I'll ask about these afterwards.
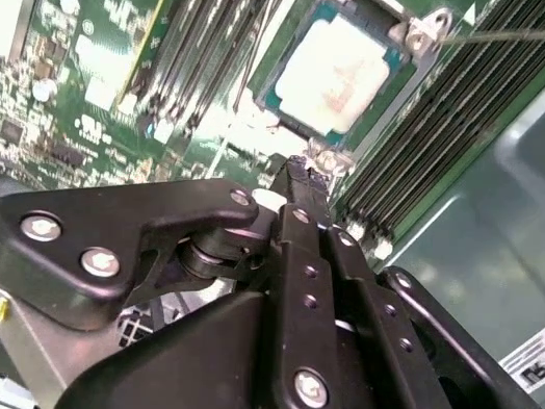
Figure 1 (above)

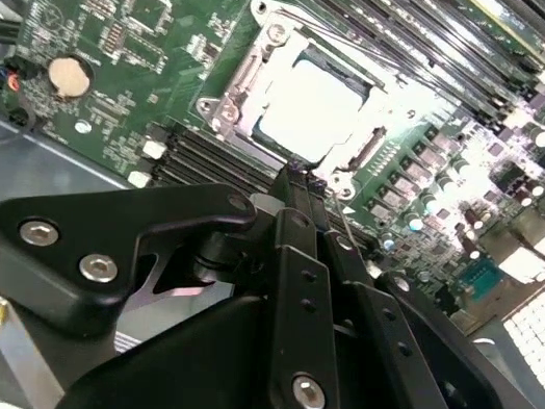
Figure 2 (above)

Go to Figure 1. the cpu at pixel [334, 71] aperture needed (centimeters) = 4.3
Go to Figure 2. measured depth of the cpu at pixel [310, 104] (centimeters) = 20.8
